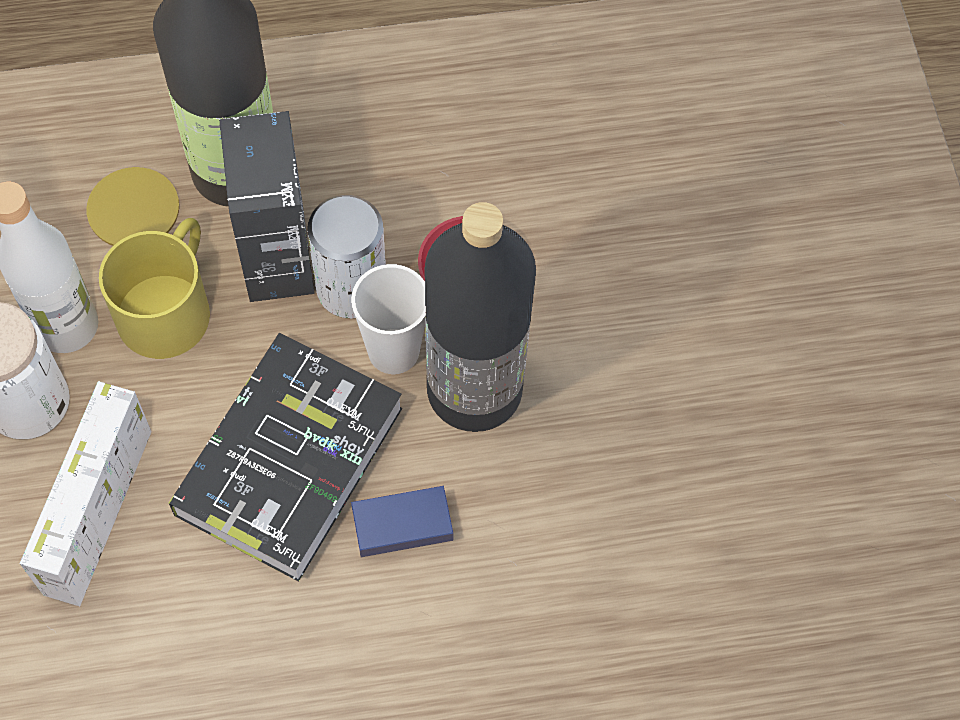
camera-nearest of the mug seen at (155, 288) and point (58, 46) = the mug seen at (155, 288)
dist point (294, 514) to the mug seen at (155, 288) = 0.27 m
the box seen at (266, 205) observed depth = 1.40 m
